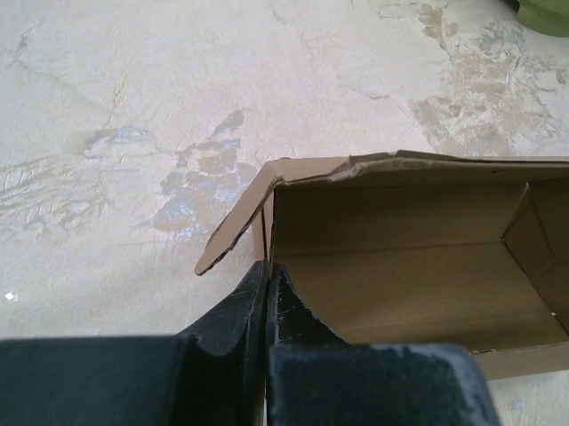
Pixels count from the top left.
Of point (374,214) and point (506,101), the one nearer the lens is point (374,214).
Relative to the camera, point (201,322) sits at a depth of 3.4 inches.
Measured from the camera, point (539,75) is 13.6 inches away.
